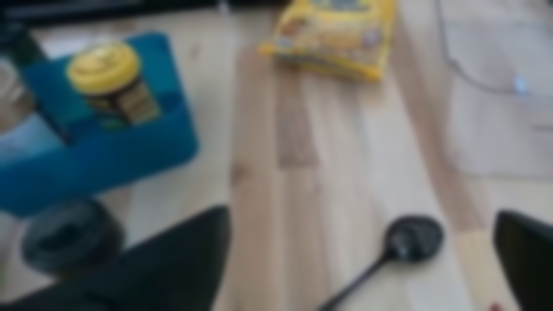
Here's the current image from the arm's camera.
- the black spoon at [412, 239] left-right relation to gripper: Right
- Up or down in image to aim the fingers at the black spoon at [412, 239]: Down
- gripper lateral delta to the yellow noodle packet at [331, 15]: 0.008 m to the left
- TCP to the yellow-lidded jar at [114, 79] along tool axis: 0.184 m
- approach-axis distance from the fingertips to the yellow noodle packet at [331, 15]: 0.356 m
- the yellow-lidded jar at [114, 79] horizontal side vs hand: Left
